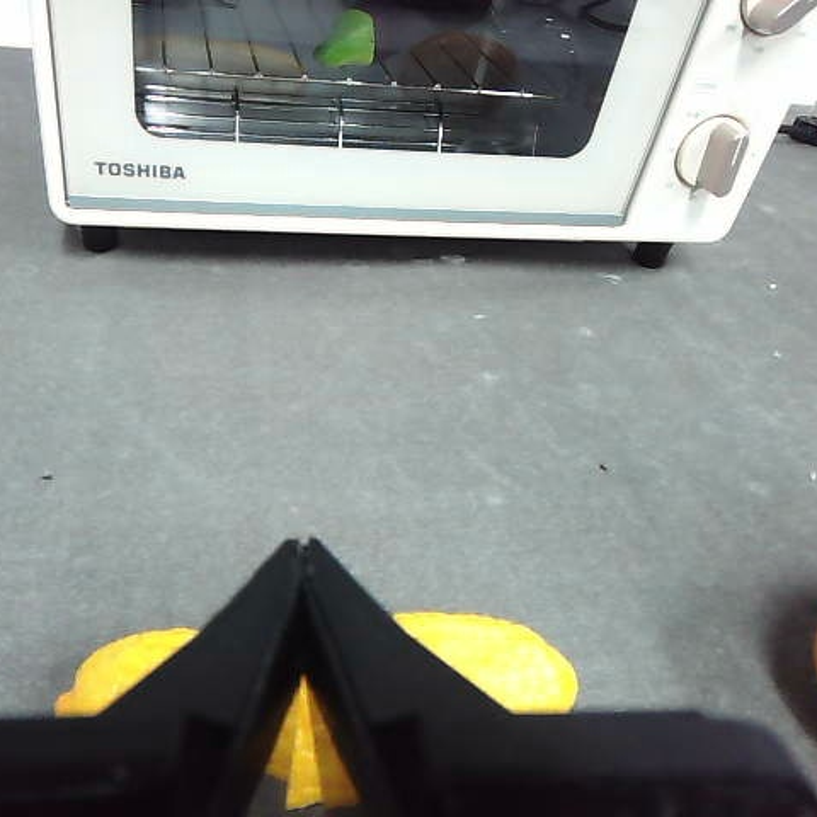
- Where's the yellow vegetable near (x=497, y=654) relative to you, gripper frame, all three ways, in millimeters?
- 45 mm right, 47 mm down, 46 mm forward
